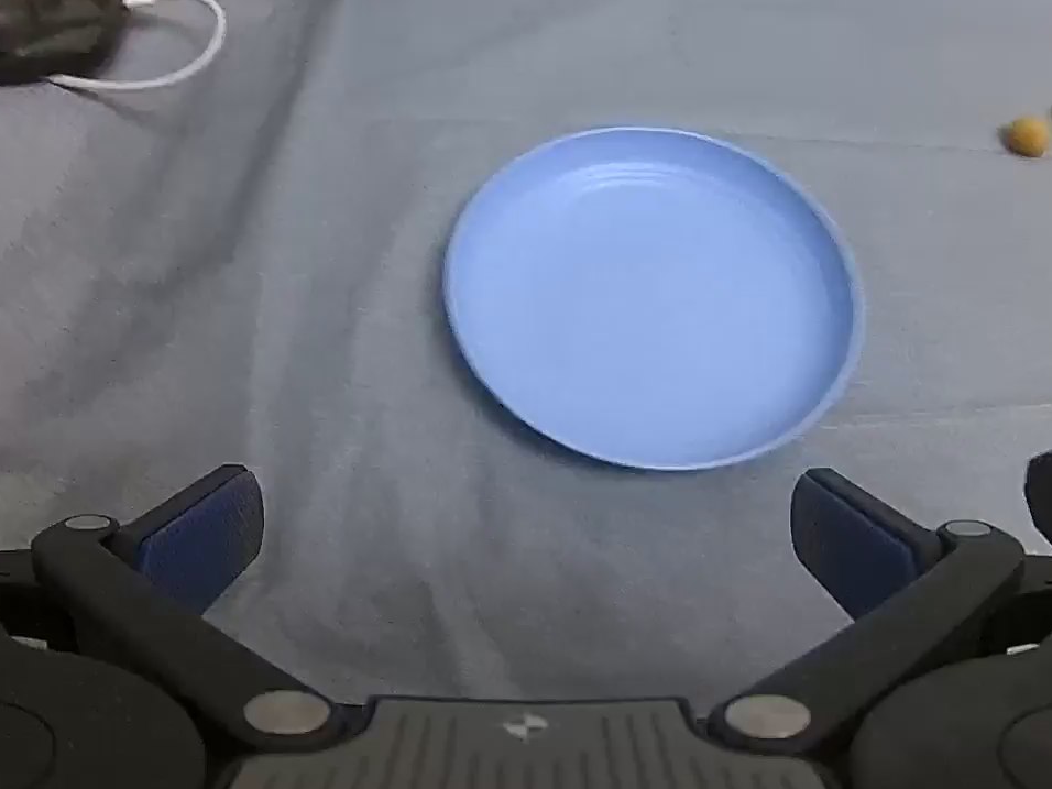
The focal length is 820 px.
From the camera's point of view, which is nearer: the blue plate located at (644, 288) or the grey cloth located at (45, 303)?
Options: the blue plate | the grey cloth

the grey cloth

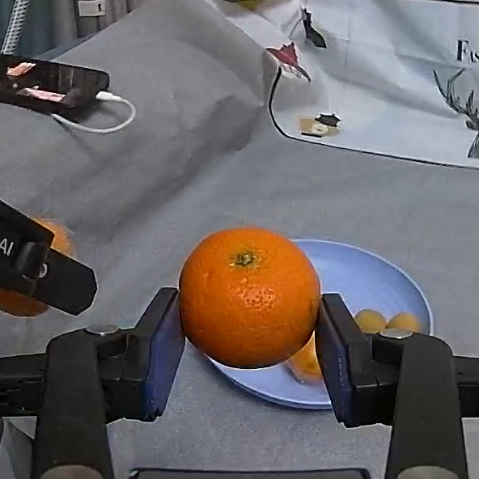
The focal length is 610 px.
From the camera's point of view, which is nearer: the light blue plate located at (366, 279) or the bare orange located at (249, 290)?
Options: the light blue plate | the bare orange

the bare orange

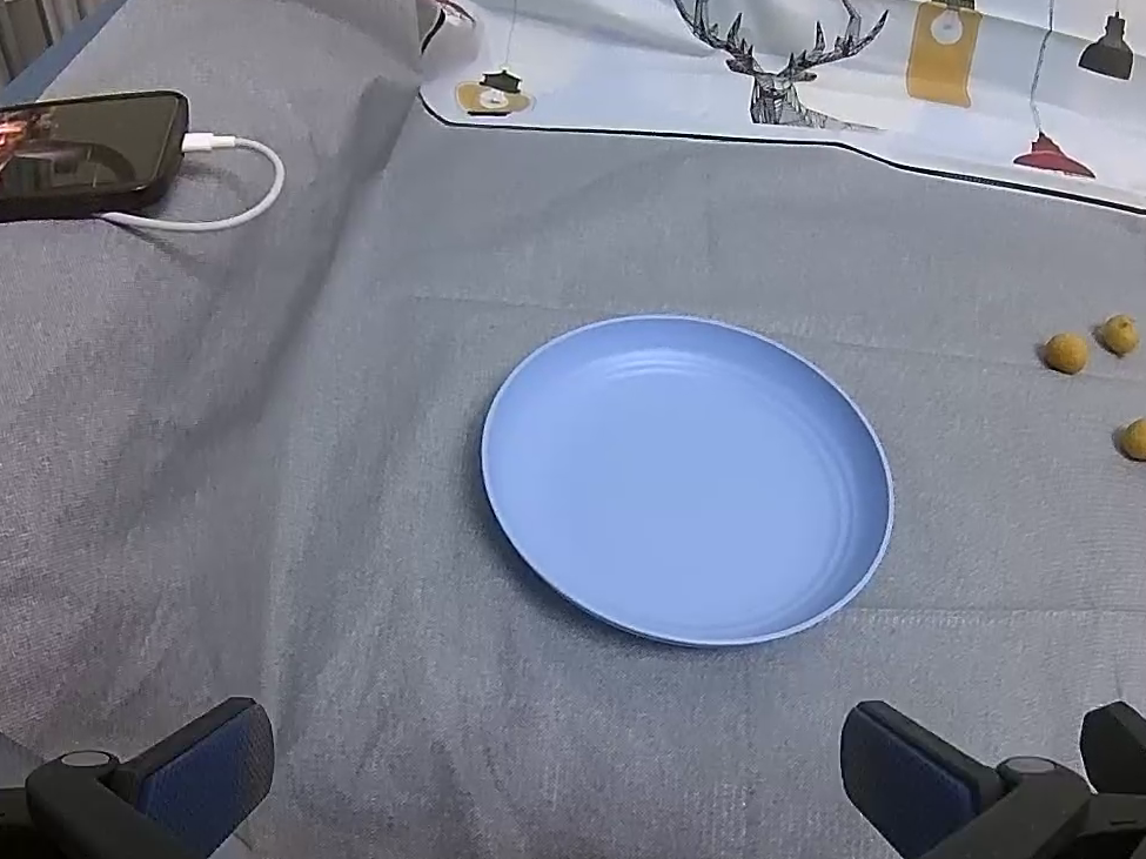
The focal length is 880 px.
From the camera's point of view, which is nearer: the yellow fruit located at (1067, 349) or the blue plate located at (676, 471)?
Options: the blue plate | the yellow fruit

the blue plate

